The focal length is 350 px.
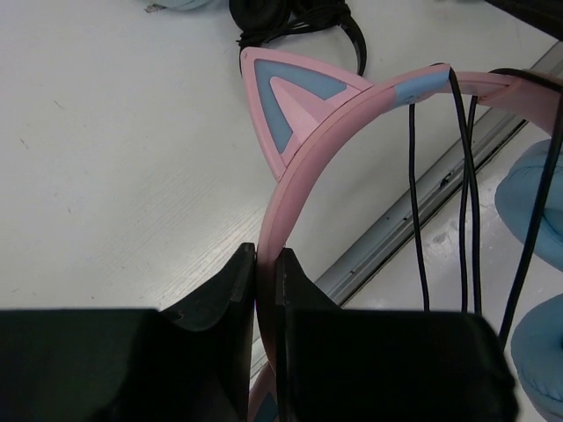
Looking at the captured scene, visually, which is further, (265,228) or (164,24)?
(164,24)

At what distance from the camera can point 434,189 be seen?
0.416 meters

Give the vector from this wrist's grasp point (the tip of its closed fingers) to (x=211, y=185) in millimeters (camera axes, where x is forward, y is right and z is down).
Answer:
(268, -78, -52)

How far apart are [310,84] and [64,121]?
40.8 cm

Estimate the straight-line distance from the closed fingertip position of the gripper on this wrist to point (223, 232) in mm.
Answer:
272

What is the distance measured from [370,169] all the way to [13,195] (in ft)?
1.433

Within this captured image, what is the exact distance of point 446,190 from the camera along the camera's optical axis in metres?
0.417

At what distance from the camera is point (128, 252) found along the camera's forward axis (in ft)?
1.357

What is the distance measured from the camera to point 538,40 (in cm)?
42.4

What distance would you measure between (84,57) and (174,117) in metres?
0.139

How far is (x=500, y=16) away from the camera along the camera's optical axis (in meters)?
0.426

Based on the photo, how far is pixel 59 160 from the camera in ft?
1.380

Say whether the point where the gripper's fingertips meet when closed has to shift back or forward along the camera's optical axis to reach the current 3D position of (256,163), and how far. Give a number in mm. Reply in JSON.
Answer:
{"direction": "forward", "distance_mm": 269}

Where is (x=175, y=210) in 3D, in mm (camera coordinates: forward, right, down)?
(416, -128, -4)

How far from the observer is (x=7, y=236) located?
41.5 centimetres

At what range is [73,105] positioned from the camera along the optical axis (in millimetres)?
424

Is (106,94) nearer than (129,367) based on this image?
No

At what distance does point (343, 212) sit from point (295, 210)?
29.3 centimetres

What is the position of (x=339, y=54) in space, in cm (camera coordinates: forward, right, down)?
(42.3, 7.1, -19.6)

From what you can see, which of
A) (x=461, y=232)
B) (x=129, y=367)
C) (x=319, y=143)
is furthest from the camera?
(x=461, y=232)

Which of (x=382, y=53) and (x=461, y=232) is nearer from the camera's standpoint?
(x=461, y=232)

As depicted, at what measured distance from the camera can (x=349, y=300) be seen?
16.00 inches

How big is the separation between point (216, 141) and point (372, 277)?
0.814ft

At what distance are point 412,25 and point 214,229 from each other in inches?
13.85

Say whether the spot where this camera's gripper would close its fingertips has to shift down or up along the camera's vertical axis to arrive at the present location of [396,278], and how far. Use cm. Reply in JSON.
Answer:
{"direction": "down", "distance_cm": 5.9}

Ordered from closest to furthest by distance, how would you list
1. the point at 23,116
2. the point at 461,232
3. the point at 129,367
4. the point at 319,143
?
the point at 129,367 < the point at 319,143 < the point at 461,232 < the point at 23,116

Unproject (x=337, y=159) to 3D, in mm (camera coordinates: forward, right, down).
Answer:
(418, 68, -66)
